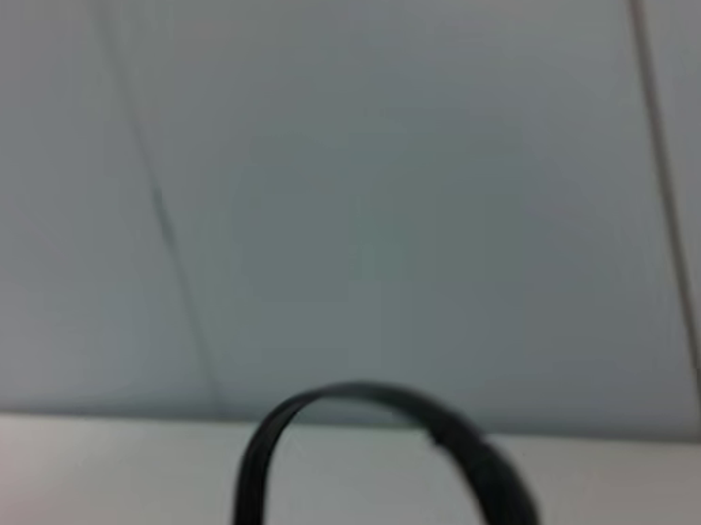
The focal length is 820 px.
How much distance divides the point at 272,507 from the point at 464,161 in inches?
9.76

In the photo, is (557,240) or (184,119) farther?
(184,119)

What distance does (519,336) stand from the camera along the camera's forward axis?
52.4 centimetres

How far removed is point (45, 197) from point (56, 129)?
0.233ft

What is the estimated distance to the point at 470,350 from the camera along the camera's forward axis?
548 mm

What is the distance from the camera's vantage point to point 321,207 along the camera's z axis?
576 mm

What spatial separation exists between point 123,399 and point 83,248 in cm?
14.9

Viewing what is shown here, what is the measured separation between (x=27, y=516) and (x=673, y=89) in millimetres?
519

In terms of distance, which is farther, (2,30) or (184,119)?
(2,30)

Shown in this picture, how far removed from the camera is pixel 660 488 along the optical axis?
1.430ft

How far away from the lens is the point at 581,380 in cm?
50.9

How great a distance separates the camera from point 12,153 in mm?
747

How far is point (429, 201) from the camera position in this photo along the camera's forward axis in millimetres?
526

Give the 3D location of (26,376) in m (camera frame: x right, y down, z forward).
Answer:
(-0.334, 0.117, 0.860)

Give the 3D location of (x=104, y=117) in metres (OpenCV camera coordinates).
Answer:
(-0.198, -0.117, 0.668)

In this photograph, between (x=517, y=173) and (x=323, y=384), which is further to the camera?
(x=323, y=384)

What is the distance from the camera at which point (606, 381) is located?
0.500 metres

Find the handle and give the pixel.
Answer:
(464, 448)
